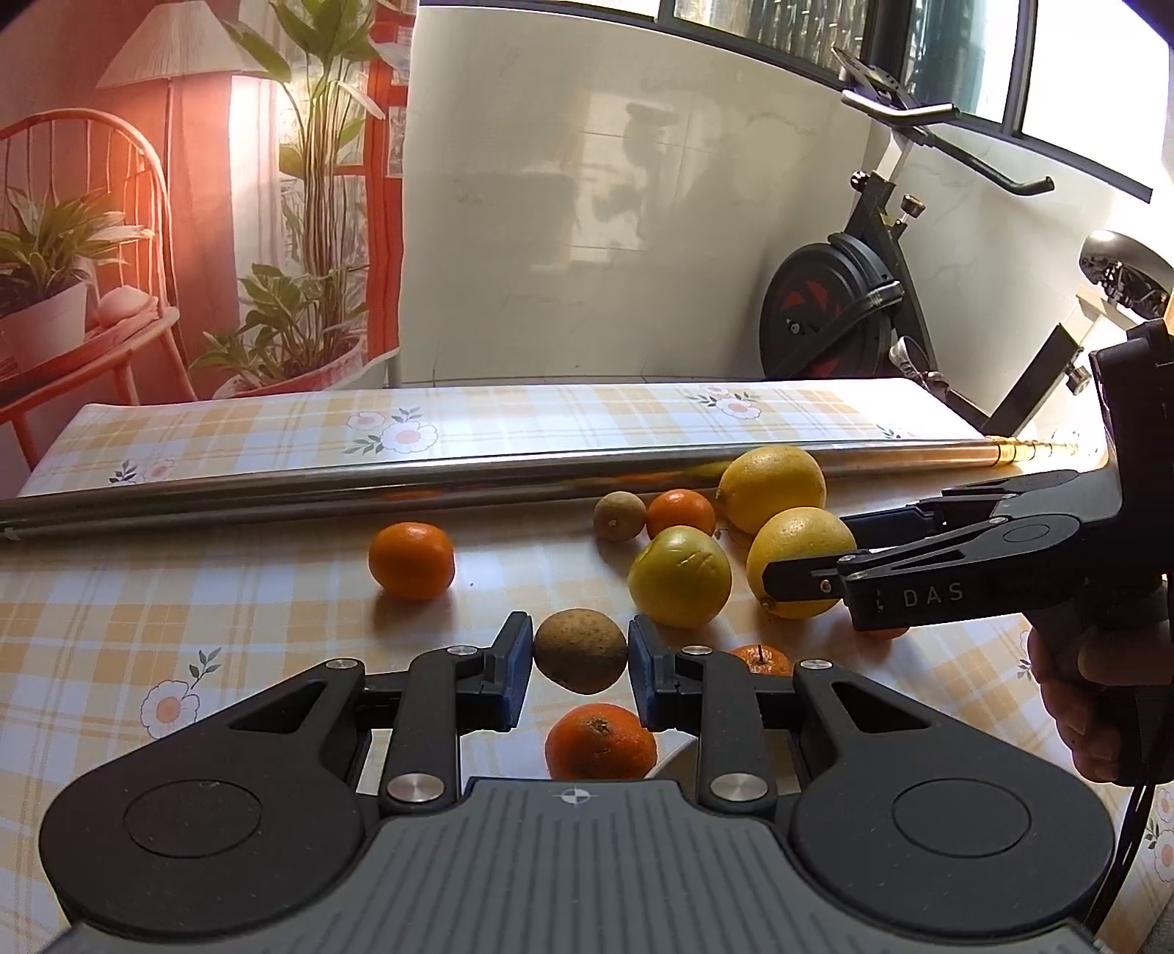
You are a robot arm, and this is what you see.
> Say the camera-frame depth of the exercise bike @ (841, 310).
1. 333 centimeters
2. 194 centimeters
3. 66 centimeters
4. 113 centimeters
4.
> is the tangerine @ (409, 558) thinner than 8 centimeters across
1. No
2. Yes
2.
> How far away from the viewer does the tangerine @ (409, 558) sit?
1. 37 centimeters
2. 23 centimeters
2.
